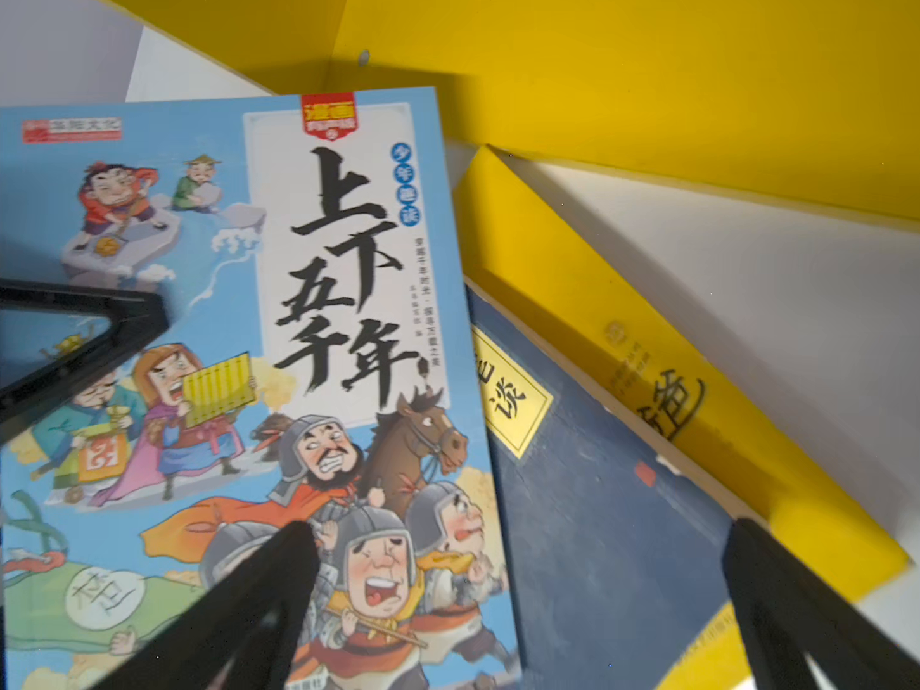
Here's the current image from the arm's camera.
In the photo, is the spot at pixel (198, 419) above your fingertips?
yes

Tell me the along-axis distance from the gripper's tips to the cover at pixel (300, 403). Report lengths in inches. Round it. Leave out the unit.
3

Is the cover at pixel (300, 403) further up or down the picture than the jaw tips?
up

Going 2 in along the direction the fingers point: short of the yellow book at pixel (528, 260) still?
yes

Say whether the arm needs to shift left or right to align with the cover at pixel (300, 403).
left

